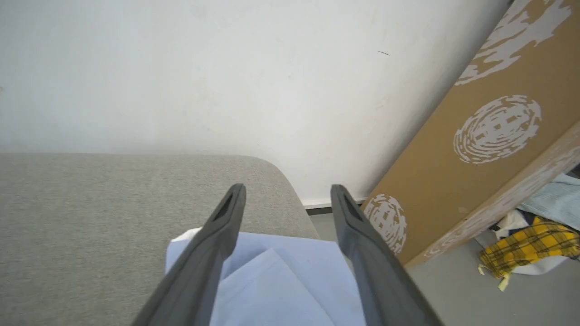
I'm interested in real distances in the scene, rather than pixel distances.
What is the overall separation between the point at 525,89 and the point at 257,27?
1.838 ft

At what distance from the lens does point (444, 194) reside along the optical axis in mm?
588

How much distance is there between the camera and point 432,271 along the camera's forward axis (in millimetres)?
762

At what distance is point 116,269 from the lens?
21.4cm

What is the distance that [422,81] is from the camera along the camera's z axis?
23.72 inches

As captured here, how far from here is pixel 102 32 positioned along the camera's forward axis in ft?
1.056

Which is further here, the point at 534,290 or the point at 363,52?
the point at 534,290

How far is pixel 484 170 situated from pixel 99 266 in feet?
2.339

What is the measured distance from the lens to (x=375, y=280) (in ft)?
0.207

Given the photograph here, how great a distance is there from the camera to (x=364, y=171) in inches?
31.12

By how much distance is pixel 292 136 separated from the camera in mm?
575

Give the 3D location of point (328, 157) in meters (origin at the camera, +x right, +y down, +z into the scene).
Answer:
(0.121, -0.013, 0.676)

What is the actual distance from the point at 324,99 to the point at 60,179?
49.1 centimetres

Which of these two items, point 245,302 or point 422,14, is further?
point 422,14

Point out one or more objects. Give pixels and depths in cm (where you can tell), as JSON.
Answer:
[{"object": "yellow plaid cloth", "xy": [530, 244]}, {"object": "brown board", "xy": [475, 136], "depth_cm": 52.7}, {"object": "grey floor", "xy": [453, 294], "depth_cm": 70.6}]

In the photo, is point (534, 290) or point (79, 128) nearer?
point (79, 128)

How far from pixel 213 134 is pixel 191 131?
1.79 inches

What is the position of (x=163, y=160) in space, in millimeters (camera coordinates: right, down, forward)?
(-204, -1, 365)
